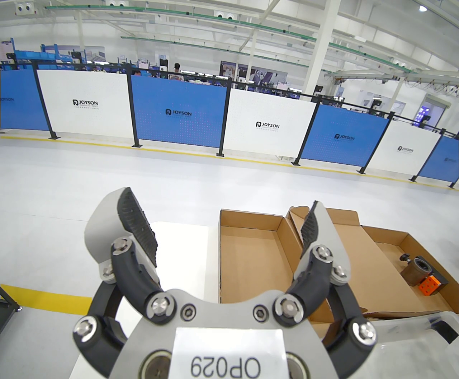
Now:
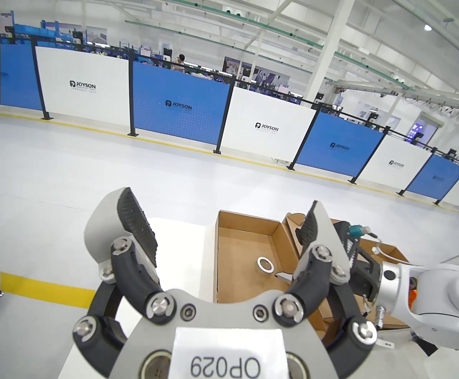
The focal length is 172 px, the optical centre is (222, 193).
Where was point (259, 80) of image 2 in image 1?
[257, 79]
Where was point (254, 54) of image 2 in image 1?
[249, 55]
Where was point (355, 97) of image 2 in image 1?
[357, 86]
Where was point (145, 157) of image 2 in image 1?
[150, 166]
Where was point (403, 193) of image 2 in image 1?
[416, 179]
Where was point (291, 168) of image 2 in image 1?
[296, 163]
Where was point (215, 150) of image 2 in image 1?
[218, 153]
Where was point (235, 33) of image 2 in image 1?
[229, 37]
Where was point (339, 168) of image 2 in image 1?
[346, 160]
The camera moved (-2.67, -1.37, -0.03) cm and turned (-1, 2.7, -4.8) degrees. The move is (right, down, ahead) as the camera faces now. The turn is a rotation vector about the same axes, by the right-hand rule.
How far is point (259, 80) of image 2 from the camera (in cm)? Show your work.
Match in image 1: (257, 79)
Lens distortion: small
Without the rotation = (257, 79) rotated by (1, -2.7, 4.8) degrees = (259, 79)
Shift in y = 79 − 80 = -1 px, too small to triangulate
Depth ≈ 470.7 cm
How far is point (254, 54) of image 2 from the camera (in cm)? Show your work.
Match in image 1: (249, 55)
Lens distortion: too large to triangulate
Depth ≈ 452.9 cm
